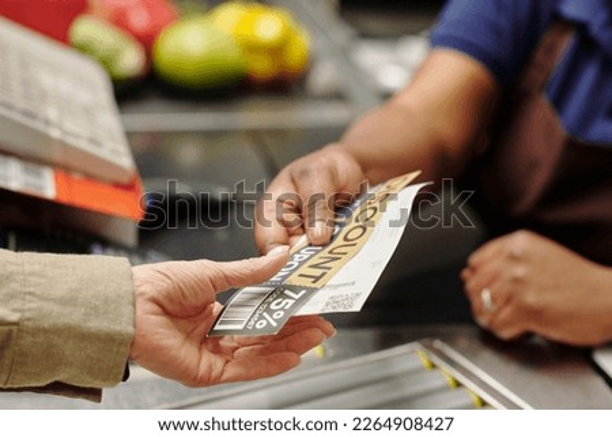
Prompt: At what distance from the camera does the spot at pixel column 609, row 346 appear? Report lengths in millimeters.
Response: 1192 mm.

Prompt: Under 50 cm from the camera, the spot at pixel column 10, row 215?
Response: No.

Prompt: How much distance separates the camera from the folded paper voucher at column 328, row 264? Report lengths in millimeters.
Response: 949 mm.

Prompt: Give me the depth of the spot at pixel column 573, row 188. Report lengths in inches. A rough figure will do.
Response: 51 in.

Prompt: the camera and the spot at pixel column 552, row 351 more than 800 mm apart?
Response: Yes.

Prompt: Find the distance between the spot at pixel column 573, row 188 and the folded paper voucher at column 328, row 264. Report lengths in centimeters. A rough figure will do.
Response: 43 cm.

